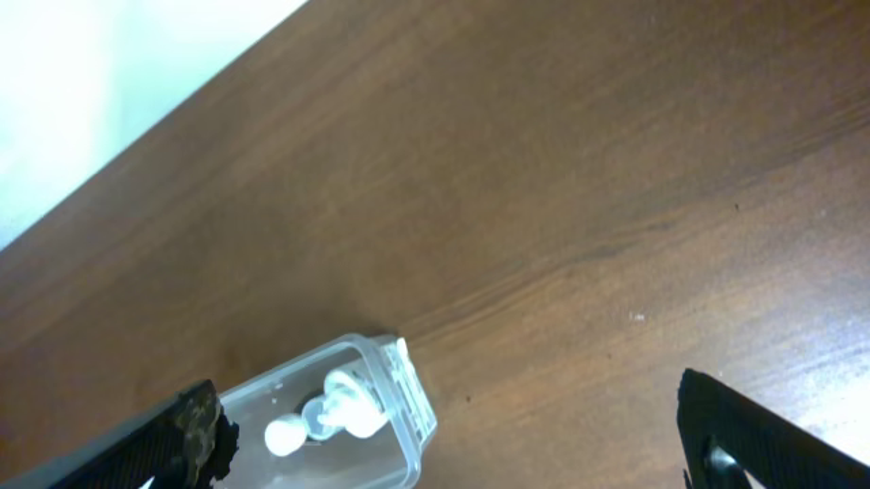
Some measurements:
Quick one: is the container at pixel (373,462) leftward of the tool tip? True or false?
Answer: true
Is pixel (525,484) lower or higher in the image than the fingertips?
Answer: lower
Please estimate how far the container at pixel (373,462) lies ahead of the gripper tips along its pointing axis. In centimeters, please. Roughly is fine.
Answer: 26
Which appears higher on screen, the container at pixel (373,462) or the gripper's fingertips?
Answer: the gripper's fingertips
